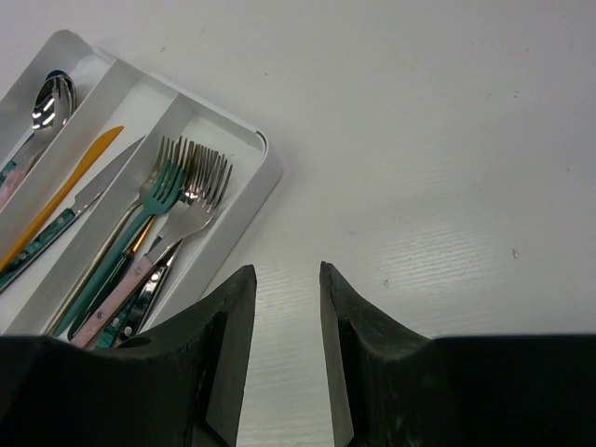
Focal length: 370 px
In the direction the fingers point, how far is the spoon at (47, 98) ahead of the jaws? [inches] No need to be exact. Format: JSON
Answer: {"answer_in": 9}
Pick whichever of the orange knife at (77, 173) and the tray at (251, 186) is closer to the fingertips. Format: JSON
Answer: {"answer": "tray"}
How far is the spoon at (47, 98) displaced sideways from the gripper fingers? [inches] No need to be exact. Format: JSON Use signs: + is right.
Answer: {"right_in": -9}
